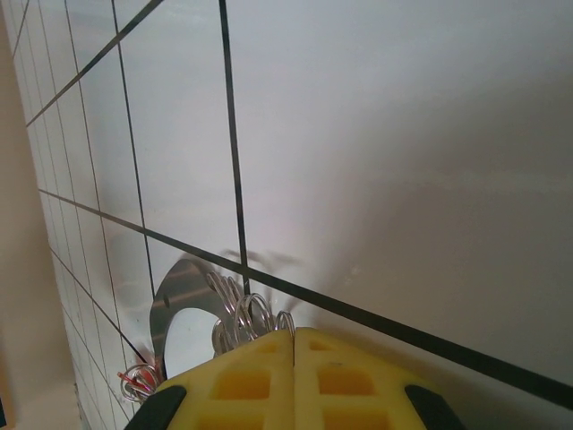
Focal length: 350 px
Give the 3D distance separating point x=368, y=347 and point x=229, y=182.

Around 0.067 m.

Give the 3D distance separating point x=311, y=56 and point x=26, y=218.

Around 0.693 m.

Give the 3D distance separating point x=408, y=232 and point x=125, y=318.

Around 0.256 m.

Tell me which of point x=318, y=270 and point x=125, y=318 sits nearer to the lens.

Point x=318, y=270.

Which is further off, point x=229, y=182 or point x=368, y=347?

Point x=229, y=182.

I want the one farther from the camera, point x=26, y=218 or point x=408, y=232.

Point x=26, y=218.

Where along the depth axis is point x=311, y=56, counting from the camera?

Around 0.082 m.

